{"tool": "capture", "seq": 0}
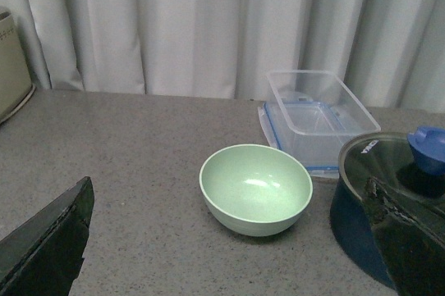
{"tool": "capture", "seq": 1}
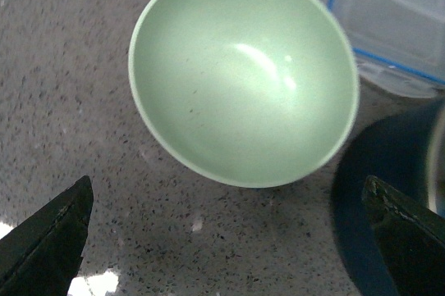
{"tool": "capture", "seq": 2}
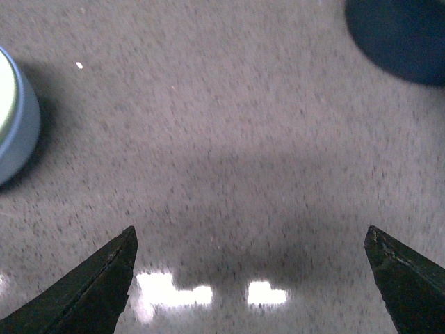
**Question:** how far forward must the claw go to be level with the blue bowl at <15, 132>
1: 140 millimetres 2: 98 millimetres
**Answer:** 2

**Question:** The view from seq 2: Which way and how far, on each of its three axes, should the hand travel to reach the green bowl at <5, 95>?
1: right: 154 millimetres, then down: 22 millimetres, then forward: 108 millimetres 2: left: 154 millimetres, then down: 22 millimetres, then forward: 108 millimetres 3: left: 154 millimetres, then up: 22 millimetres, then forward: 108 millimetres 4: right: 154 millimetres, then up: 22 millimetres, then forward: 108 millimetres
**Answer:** 3

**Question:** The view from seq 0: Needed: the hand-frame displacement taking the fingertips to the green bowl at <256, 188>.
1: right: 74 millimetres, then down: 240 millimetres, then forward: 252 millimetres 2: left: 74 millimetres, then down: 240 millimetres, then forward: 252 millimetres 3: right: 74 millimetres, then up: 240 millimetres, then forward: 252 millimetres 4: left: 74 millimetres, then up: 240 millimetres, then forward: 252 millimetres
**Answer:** 1

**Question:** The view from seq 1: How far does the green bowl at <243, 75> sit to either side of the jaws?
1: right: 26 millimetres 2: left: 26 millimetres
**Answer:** 1

